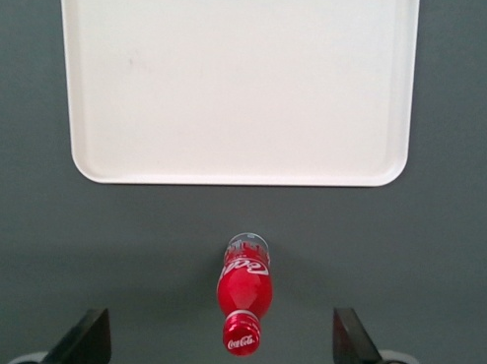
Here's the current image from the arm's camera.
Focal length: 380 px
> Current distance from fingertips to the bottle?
I'd put it at 16.2 cm.
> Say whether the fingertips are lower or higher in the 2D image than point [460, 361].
In the 2D image, the fingertips appear higher than point [460, 361].
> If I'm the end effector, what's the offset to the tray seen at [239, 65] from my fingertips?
0.6 cm right, 14.9 cm up and 28.1 cm forward in the hand's frame.
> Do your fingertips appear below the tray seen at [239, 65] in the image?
Yes.
